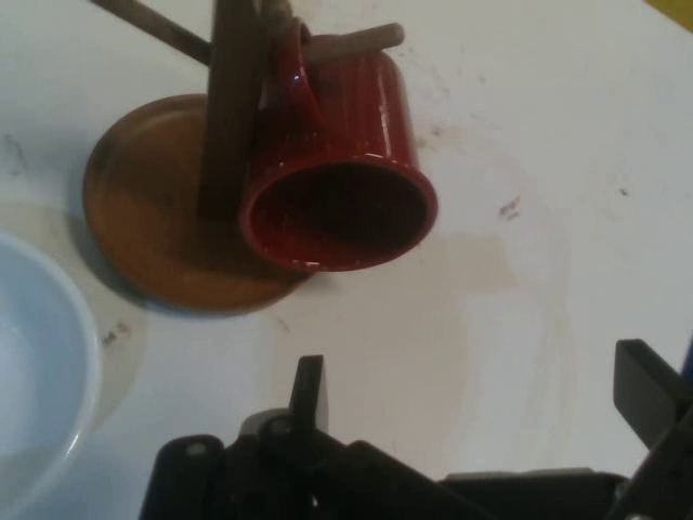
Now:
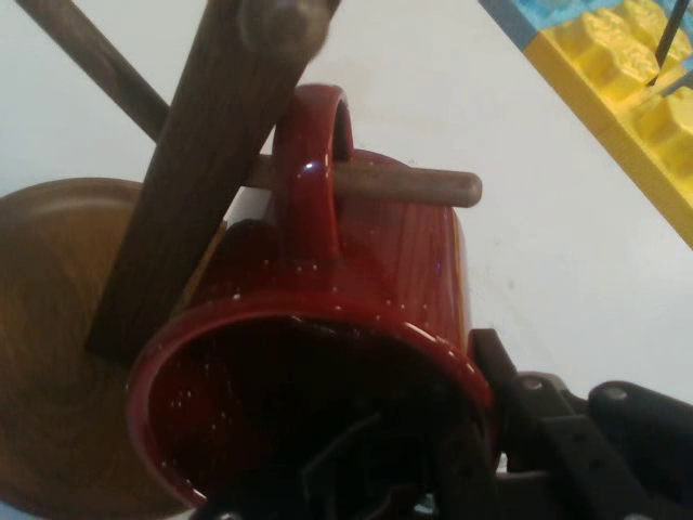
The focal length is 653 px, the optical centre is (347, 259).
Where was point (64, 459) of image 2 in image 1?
[213, 283]
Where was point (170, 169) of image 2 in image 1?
[221, 81]
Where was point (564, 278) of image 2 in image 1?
[533, 61]
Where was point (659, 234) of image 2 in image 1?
out of view
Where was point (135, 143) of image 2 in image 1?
[170, 65]
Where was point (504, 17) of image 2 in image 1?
out of view
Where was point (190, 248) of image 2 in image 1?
[246, 126]
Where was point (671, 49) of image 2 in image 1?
out of view
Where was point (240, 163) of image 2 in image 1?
[260, 64]
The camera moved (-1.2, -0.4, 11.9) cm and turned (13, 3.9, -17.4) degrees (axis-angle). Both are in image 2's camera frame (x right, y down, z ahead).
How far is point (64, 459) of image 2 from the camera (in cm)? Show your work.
Same point in image 1: (213, 283)
Lens distortion: small
With the camera's turn undone = (213, 283) rotated by (-13, -3.9, 17.4) degrees = (138, 384)
Disparity in y = 384 - 459 = -75 px
Pixels from centre = 384 - 259 = 125 px
Depth = (focal length × move down - pixels from centre × move ahead) / disparity = (653 × (-0.4) - 125 × 11.9) / (-75) = (-261.2 - 1487.5) / (-75) = -1748.7 / (-75) = 23.3 cm
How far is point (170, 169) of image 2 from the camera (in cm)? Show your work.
Same point in image 1: (221, 81)
Lens distortion: small
With the camera's turn undone = (221, 81) rotated by (-13, -3.9, 17.4) degrees = (217, 195)
Disparity in x = 217 - 170 = 47 px
Pixels from centre = 217 - 347 = -130 px
Depth = (focal length × move right - pixels from centre × move ahead) / disparity = (653 × (-1.2) - (-130) × 11.9) / 47 = (-783.6 - (-1547)) / 47 = 763.4 / 47 = 16.2 cm
